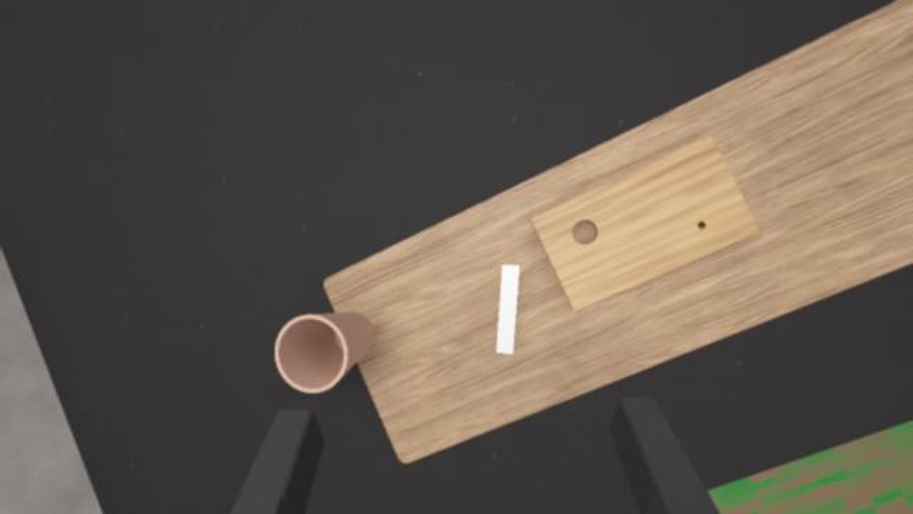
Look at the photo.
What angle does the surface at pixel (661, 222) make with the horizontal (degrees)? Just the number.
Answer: 0
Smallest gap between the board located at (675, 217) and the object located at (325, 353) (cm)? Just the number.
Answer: 19.1
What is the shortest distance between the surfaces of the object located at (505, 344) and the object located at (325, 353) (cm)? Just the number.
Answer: 12.8
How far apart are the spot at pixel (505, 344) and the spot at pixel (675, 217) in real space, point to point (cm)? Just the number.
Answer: 19.6
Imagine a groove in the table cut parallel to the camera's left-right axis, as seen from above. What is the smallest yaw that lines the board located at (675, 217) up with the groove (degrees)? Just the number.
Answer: 25
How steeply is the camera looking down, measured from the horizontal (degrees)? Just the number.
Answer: 81
